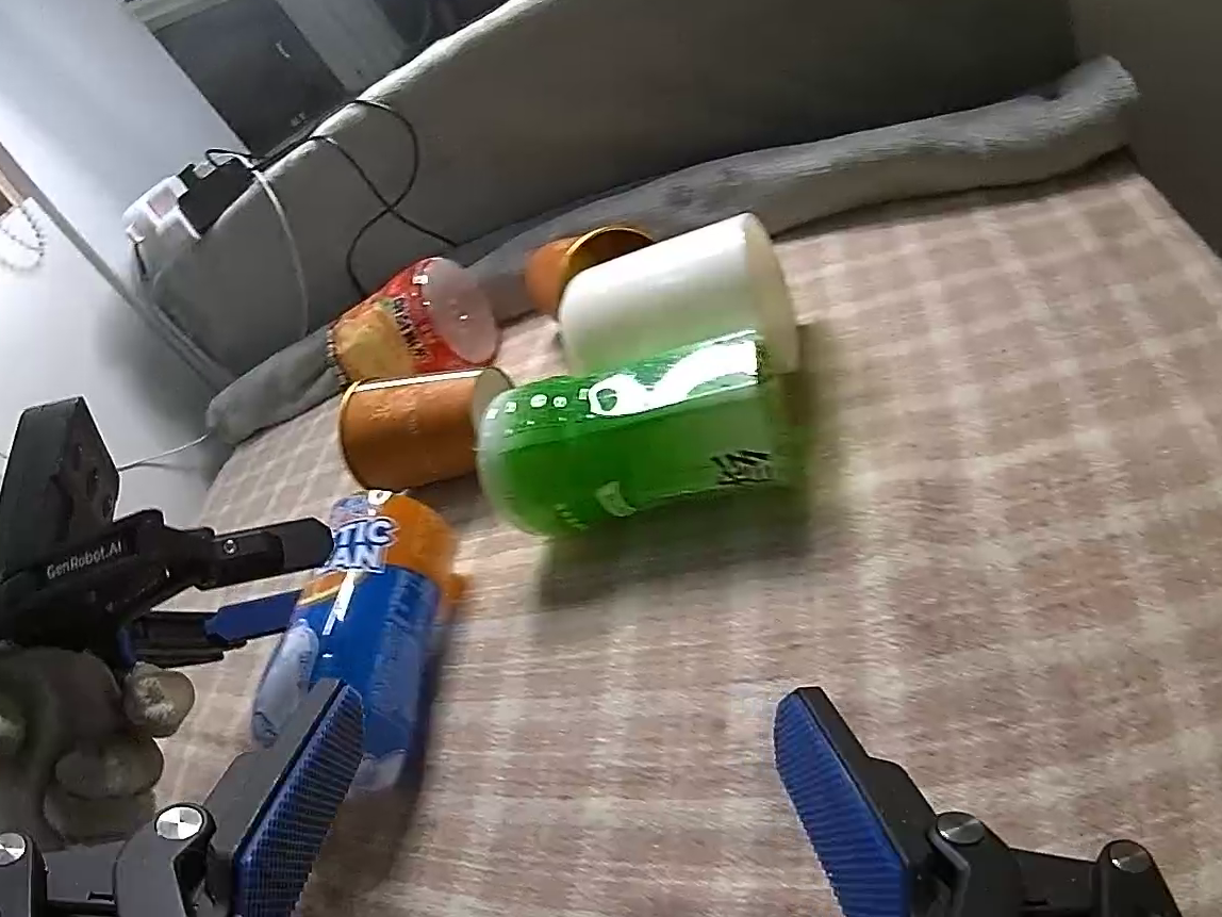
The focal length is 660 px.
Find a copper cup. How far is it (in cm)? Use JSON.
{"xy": [408, 431], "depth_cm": 33.2}
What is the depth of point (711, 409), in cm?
21.6
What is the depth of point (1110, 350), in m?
0.189
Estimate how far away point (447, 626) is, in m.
0.294
